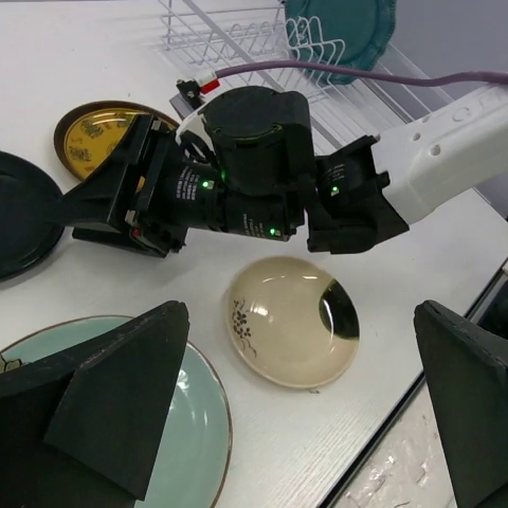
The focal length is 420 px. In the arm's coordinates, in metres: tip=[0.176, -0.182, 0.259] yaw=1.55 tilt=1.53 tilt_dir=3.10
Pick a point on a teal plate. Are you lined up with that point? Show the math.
Teal plate: at (195, 447)
Spot straight below the gripper: (185, 449)
Gap right in the image: about 0.007 m
Gap up in the image: about 0.002 m
Image right, in the arm's axes = (cos(yaw), sin(yaw)) = (cos(1.55), sin(1.55)) = (0.021, 1.000)
Image up, in the arm's axes = (-sin(yaw), cos(yaw)) = (-1.000, 0.021)
Move = gap right * image right + gap up * image up = 0.007 * (0.021, 1.000) + 0.002 * (-1.000, 0.021) = (-0.002, 0.007) m
New position = tip + move = (0.176, -0.182) + (-0.002, 0.007) = (0.174, -0.175) m
Length of the move = sqrt((-0.002)^2 + 0.007^2) = 0.007 m
Lined up (within 0.02 m)? 0.007 < 0.02, so yes
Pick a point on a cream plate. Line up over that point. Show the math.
Cream plate: at (291, 322)
Spot straight below the gripper: (185, 449)
Gap right in the image: about 0.088 m
Gap up in the image: about 0.137 m
Image right, in the arm's axes = (cos(yaw), sin(yaw)) = (cos(1.55), sin(1.55)) = (0.021, 1.000)
Image up, in the arm's axes = (-sin(yaw), cos(yaw)) = (-1.000, 0.021)
Move = gap right * image right + gap up * image up = 0.088 * (0.021, 1.000) + 0.137 * (-1.000, 0.021) = (-0.135, 0.091) m
New position = tip + move = (0.176, -0.182) + (-0.135, 0.091) = (0.041, -0.091) m
Length of the move = sqrt((-0.135)^2 + 0.091^2) = 0.163 m
Lined up already (within 0.02 m)? 0.163 >= 0.02, so no
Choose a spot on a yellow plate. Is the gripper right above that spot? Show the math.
Yellow plate: at (87, 134)
Spot straight below the gripper: (185, 449)
Gap right in the image: about -0.168 m
Gap up in the image: about 0.313 m
Image right, in the arm's axes = (cos(yaw), sin(yaw)) = (cos(1.55), sin(1.55)) = (0.021, 1.000)
Image up, in the arm's axes = (-sin(yaw), cos(yaw)) = (-1.000, 0.021)
Move = gap right * image right + gap up * image up = -0.168 * (0.021, 1.000) + 0.313 * (-1.000, 0.021) = (-0.317, -0.161) m
New position = tip + move = (0.176, -0.182) + (-0.317, -0.161) = (-0.141, -0.343) m
Length of the move = sqrt((-0.317)^2 + (-0.161)^2) = 0.356 m
Lined up (within 0.02 m)? 0.356 >= 0.02, so no
